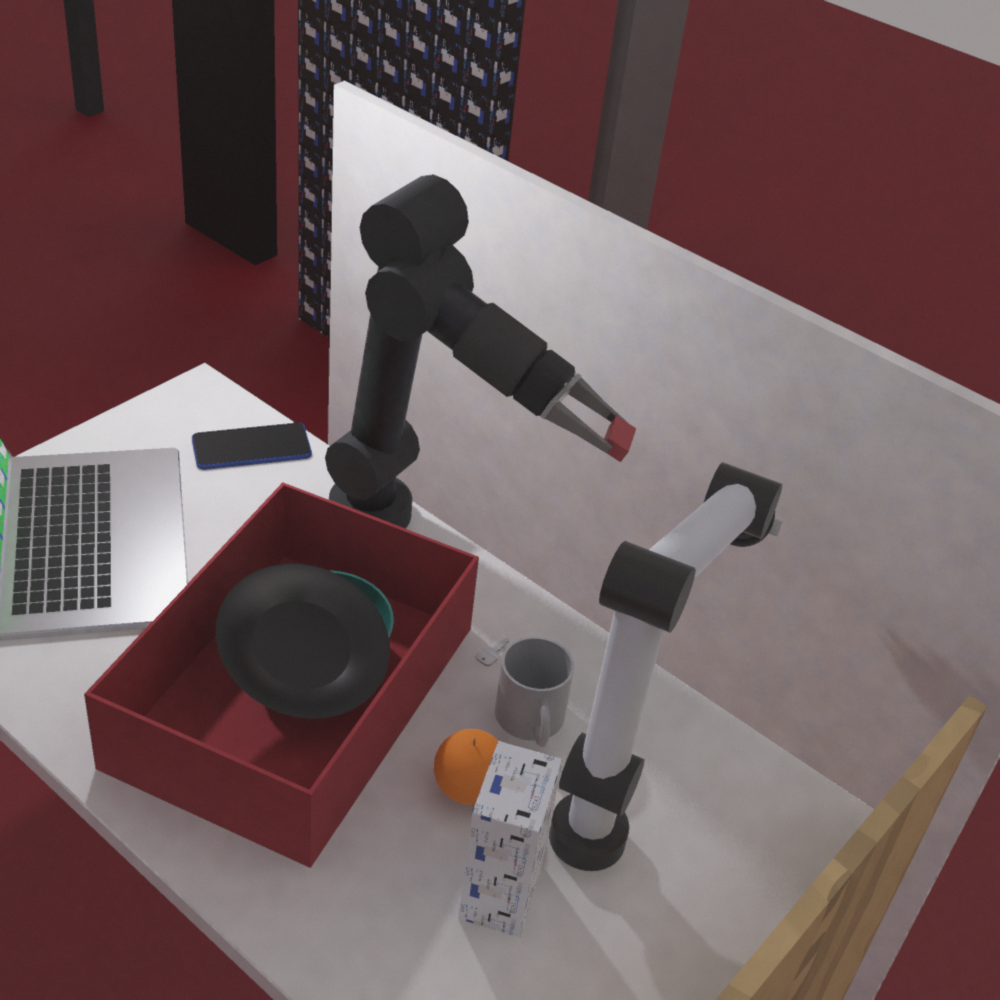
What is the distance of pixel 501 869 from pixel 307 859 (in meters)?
0.215

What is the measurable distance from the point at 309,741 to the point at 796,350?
72.2 centimetres

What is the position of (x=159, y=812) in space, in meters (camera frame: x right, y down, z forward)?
(-0.351, 0.322, 1.426)

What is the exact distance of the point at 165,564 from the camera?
1.682m

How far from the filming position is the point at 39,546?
168.4 centimetres

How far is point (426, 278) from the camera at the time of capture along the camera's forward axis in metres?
1.459

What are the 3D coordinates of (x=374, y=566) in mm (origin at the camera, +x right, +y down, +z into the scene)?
(-151, 80, 1665)

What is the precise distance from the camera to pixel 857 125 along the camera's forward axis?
4826mm

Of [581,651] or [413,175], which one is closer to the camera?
[581,651]

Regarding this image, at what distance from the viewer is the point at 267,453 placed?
1864 mm

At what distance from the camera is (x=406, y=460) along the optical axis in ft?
5.670

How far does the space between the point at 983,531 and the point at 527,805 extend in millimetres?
658

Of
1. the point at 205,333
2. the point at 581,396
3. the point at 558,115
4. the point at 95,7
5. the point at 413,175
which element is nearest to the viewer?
the point at 581,396

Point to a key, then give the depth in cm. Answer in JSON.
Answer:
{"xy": [490, 654], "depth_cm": 163.2}

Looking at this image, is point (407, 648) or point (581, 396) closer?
point (581, 396)

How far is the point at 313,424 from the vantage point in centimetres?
327.4

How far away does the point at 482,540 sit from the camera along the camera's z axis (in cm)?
221.4

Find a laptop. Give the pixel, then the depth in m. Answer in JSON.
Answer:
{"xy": [89, 541], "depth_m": 1.698}

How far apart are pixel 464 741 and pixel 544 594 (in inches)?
12.74
